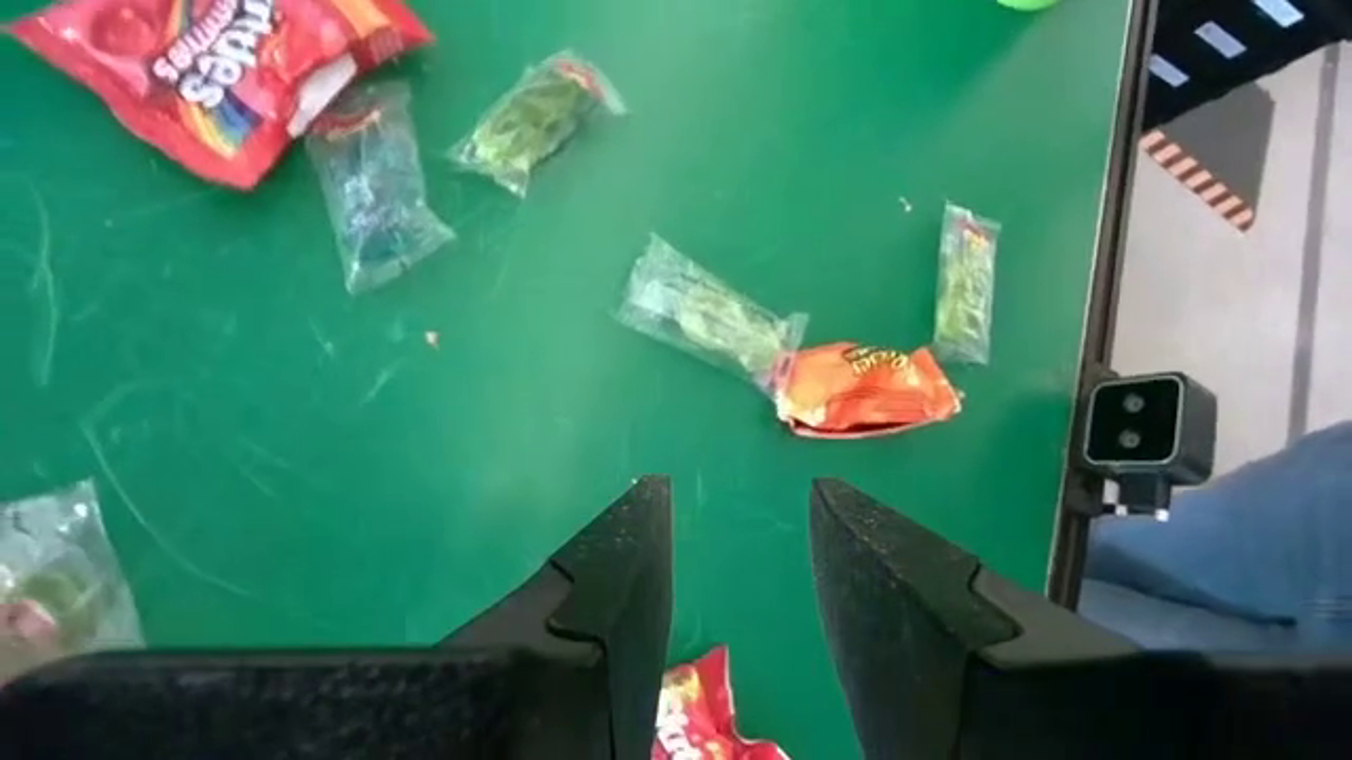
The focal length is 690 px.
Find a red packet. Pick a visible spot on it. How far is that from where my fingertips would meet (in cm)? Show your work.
Where the fingertips would meet: at (745, 506), depth ≈ 11.0 cm
Red packet: at (860, 391), depth ≈ 28.1 cm
Forward = object depth - fingertip depth = 28.1 - 11.0 = 17.1 cm
Right of the fingertips ≈ 6.3 cm
Down from the fingertips ≈ -1.7 cm
Distance = √(forward² + right² + down²) = √(17.1² + 6.3² + (-1.7)²) = 18.3 cm
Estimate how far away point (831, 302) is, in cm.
29.8
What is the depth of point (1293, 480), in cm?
56.6
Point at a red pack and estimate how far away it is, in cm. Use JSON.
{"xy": [214, 72], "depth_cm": 21.1}
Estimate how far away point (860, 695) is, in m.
0.085
